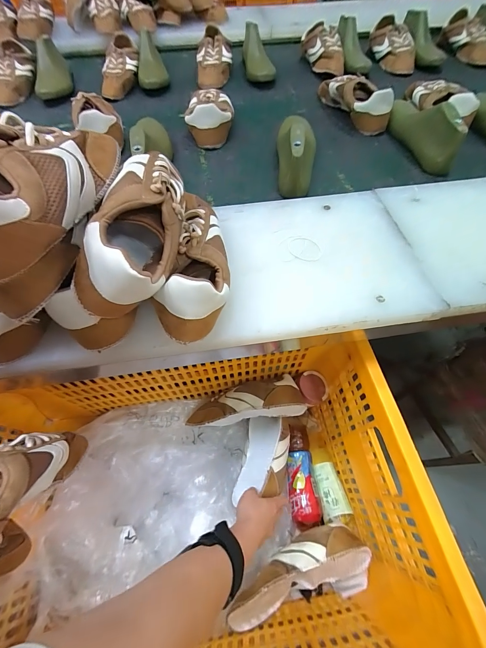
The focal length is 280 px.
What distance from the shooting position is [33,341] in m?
0.31

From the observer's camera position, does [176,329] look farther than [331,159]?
No

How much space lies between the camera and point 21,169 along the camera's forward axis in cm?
21.4

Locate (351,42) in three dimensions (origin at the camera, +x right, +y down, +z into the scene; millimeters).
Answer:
(320, -826, 816)

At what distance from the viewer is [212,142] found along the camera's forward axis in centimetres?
63.1

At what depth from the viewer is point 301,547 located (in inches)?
18.06

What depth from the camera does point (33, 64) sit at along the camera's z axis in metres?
0.75

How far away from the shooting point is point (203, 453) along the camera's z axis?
561 millimetres

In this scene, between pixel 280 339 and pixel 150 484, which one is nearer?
pixel 280 339

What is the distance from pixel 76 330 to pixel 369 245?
1.290 ft

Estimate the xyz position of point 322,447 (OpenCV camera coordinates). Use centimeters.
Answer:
(19.4, 30.1, 67.8)

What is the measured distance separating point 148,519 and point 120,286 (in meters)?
0.49

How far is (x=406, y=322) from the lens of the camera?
360 millimetres

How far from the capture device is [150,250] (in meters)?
0.34

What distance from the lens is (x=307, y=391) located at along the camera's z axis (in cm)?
58.7

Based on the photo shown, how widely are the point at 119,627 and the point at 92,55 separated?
1279mm

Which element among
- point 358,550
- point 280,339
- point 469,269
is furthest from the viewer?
point 358,550

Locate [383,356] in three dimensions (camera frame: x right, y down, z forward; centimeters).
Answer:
(61.0, 14.0, 120.5)

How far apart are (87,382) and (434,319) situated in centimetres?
53.9

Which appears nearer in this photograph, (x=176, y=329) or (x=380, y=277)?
(x=176, y=329)

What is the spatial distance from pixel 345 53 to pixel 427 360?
3.558 feet

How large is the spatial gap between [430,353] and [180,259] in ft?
3.79

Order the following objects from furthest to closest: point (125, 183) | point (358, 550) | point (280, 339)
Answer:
point (358, 550) → point (280, 339) → point (125, 183)
